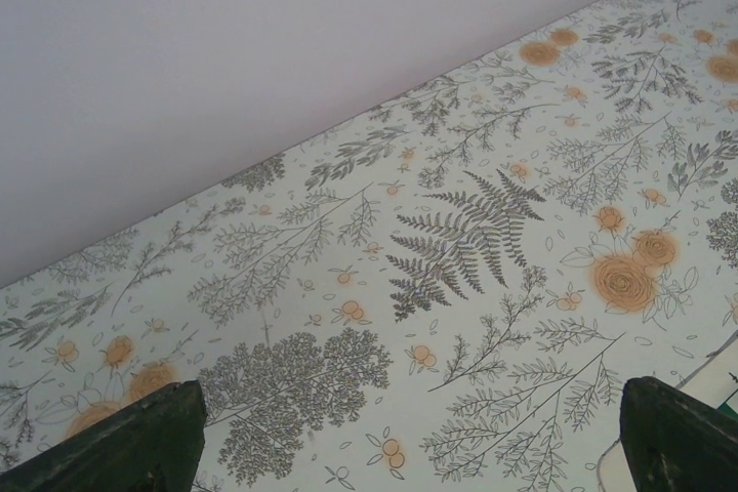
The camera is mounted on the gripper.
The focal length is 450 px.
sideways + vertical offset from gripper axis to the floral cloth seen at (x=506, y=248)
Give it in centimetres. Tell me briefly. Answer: It's 7 cm to the right and 7 cm down.
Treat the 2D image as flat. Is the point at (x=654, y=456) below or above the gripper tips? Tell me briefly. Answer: The point at (x=654, y=456) appears below the gripper tips in the 2D image.
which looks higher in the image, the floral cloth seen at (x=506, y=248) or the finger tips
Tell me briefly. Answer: In the image, the floral cloth seen at (x=506, y=248) appears higher than the finger tips.
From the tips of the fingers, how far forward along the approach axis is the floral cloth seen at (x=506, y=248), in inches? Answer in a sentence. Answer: Along where the gripper points, the separation between its tips and the floral cloth seen at (x=506, y=248) is 9 in.
